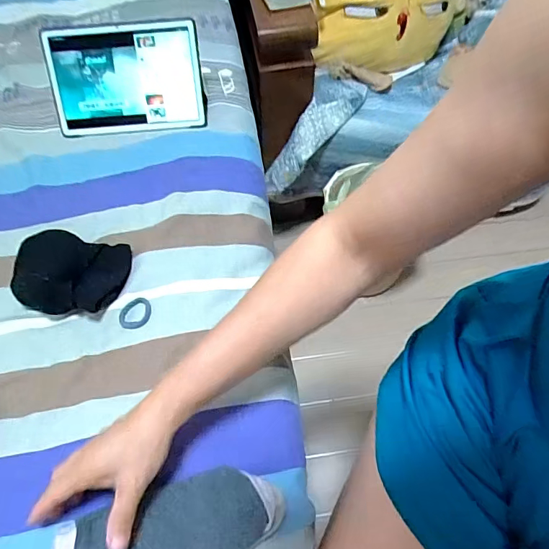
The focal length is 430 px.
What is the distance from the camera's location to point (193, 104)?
0.704 meters

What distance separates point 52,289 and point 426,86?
98.7 centimetres

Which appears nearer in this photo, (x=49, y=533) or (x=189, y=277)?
(x=49, y=533)

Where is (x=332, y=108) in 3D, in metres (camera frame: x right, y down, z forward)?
(0.132, -0.378, 0.968)

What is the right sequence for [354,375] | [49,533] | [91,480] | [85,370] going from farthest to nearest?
1. [354,375]
2. [85,370]
3. [49,533]
4. [91,480]

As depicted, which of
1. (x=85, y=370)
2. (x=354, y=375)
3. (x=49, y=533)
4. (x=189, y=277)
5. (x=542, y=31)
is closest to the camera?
(x=542, y=31)

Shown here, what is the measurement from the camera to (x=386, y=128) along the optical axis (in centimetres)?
100.5

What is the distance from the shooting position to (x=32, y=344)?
510mm

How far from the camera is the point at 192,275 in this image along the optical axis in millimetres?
544

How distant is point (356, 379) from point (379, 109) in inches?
25.32

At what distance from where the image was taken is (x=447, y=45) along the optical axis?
1.214 metres

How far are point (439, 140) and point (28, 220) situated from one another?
0.613 m

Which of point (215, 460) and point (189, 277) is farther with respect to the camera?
point (189, 277)

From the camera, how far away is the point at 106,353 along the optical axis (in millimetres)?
492

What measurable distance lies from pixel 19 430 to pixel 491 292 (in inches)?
20.39

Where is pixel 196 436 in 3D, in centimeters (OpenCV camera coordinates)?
(-7.8, 16.2, 42.7)

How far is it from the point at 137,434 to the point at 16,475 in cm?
18.7

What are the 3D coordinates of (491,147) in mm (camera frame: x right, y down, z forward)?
(113, -66, 222)

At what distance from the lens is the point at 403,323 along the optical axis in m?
1.005

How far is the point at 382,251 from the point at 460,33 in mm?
1188

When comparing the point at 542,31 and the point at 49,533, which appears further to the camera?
the point at 49,533

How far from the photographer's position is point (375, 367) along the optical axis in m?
1.014

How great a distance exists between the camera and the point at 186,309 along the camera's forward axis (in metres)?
0.517
